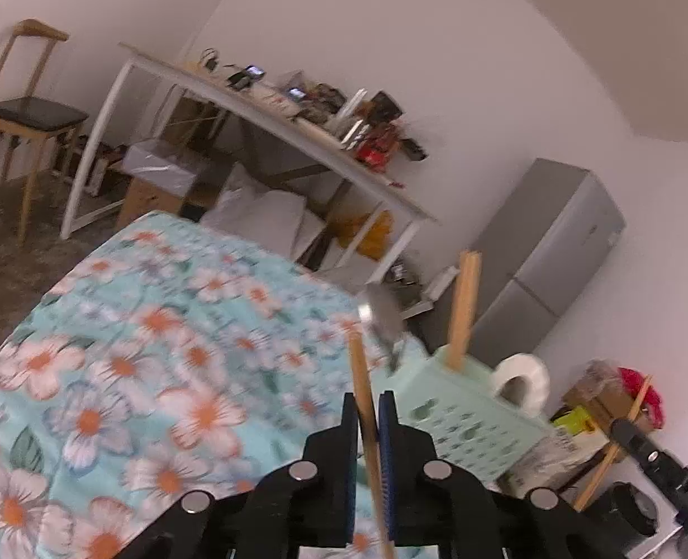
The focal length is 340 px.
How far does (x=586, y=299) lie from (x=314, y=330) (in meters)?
2.27

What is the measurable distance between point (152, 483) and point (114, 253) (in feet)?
0.93

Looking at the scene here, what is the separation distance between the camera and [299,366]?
1.215ft

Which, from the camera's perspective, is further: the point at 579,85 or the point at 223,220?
the point at 579,85

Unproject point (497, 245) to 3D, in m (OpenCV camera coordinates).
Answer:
(0.988, -0.244, 2.088)

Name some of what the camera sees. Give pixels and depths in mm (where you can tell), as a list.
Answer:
- metal spoon (382, 314): 280 mm
- mint green utensil basket (452, 421): 258 mm
- floral tablecloth (139, 370): 217 mm
- wooden chopstick (376, 482)
- toilet paper roll (522, 379): 279 mm

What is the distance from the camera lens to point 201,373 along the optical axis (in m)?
0.26

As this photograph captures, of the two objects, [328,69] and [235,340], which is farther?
[328,69]

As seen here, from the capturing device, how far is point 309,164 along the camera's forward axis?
6.164ft

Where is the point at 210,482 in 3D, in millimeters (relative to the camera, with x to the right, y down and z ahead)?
(-91, 132, 188)

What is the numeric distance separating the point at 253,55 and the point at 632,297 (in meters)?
2.79

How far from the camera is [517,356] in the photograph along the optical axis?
0.972 feet

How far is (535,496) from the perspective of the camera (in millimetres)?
64

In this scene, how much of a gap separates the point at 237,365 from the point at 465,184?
7.261 feet

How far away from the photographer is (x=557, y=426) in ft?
4.30

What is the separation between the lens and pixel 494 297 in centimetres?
190.3

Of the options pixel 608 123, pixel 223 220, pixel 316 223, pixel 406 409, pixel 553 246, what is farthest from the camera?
pixel 608 123

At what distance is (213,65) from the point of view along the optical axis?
4.138 feet
